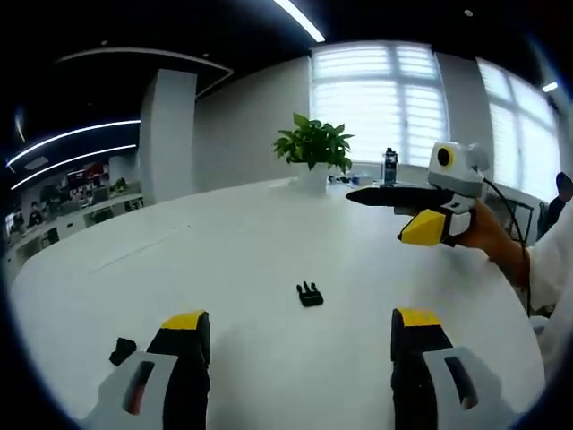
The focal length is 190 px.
Which is closest to the camera between the point at (x=413, y=89) and the point at (x=246, y=352)?
Answer: point at (x=246, y=352)
What distance separates the point at (x=360, y=225) from the camera, in inches? Number only.
Answer: 14.1
I need to know which is nearer the camera, the point at (x=357, y=294) or the point at (x=192, y=264).
Answer: point at (x=357, y=294)
Compare the depth of the point at (x=409, y=228) and the point at (x=217, y=353). Which is farther?
Answer: point at (x=409, y=228)
From the point at (x=413, y=89), how far is the point at (x=360, y=225), in inches? Number only.
Answer: 91.9
